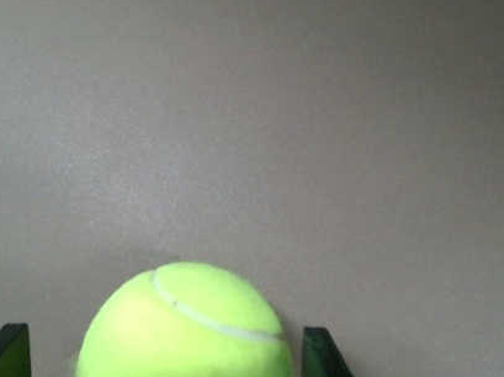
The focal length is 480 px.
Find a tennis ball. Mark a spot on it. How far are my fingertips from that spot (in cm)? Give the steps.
Where the fingertips would meet: at (169, 339), depth ≈ 16.4 cm
Tennis ball: at (182, 367), depth ≈ 14.0 cm
Forward = object depth - fingertip depth = 14.0 - 16.4 = -2.4 cm
Right of the fingertips ≈ 0.5 cm
Down from the fingertips ≈ 0.0 cm
Distance = √(forward² + right² + down²) = √((-2.4)² + 0.5² + 0.0²) = 2.5 cm
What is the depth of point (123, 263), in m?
0.189
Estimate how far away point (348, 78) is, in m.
0.198
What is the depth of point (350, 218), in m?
0.183
